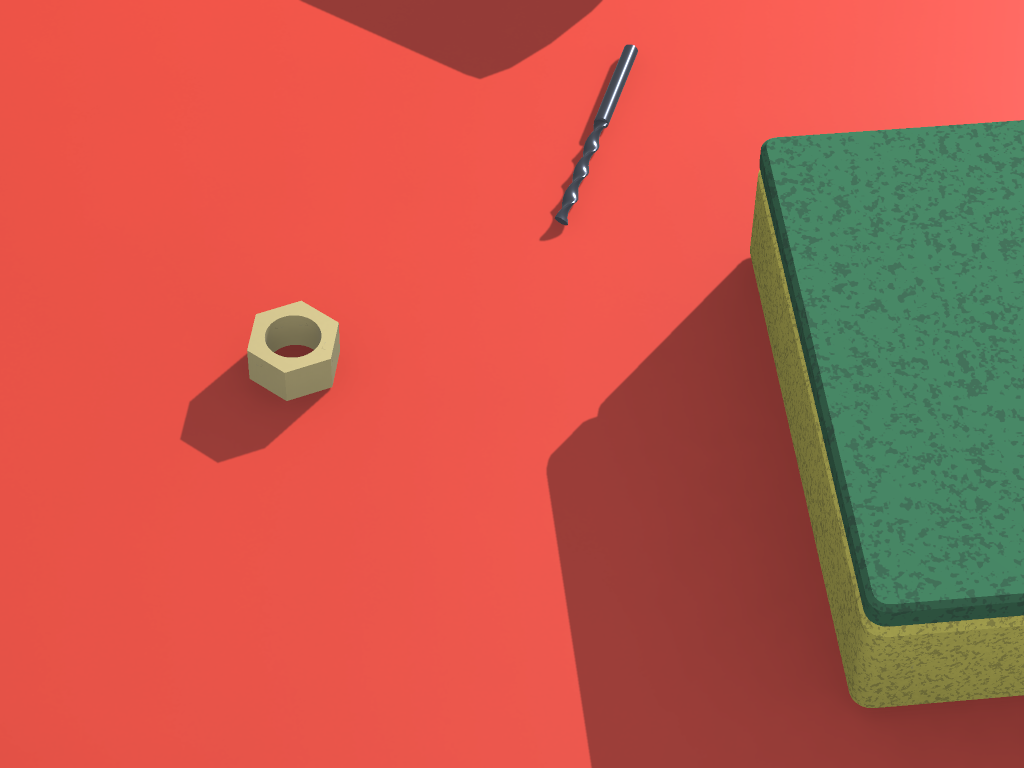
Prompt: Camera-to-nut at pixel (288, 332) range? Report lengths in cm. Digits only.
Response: 56.1

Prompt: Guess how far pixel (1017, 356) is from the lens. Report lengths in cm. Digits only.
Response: 52.3

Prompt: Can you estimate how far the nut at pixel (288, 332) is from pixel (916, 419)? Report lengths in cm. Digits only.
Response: 12.5

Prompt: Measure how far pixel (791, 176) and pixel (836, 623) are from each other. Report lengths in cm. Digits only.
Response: 8.9

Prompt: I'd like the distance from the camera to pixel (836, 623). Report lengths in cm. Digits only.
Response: 51.7

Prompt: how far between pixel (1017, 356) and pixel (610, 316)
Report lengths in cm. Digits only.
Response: 8.6

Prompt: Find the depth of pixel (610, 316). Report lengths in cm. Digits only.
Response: 57.0

